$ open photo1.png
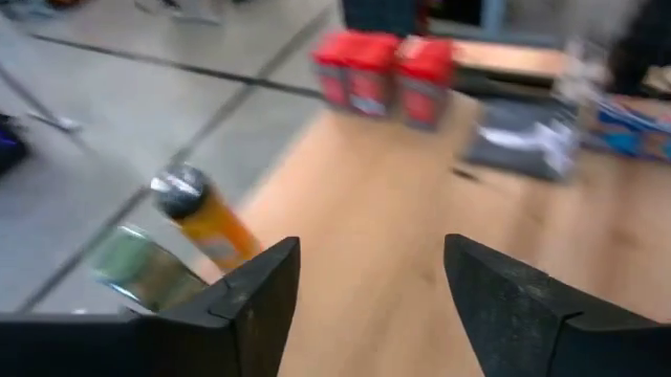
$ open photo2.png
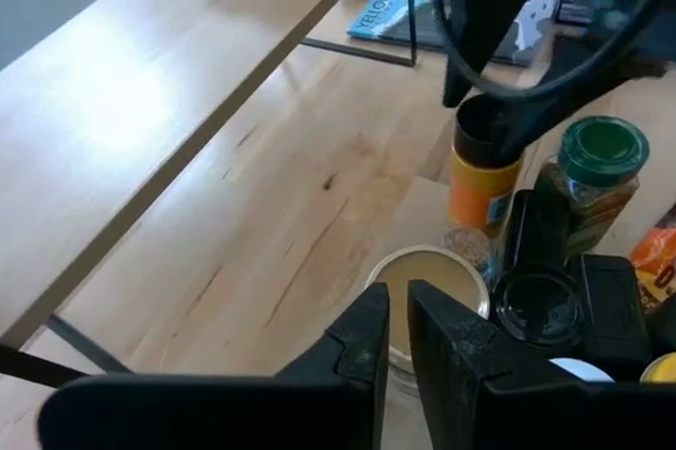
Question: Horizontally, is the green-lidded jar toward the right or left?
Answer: right

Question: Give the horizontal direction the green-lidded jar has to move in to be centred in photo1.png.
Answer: right

